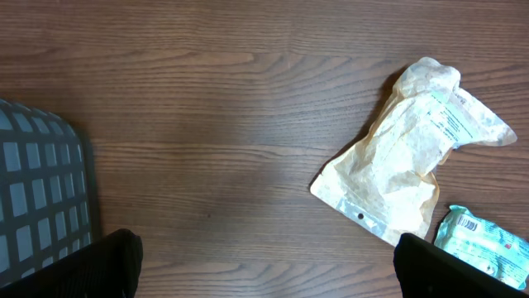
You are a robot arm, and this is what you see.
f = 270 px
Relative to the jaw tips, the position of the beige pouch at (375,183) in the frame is higher.
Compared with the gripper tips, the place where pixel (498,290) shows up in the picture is lower.
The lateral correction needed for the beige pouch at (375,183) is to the right.
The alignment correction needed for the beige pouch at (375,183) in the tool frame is 13.6 centimeters right and 11.1 centimeters down.
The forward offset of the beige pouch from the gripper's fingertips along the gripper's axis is 20.9 centimeters.
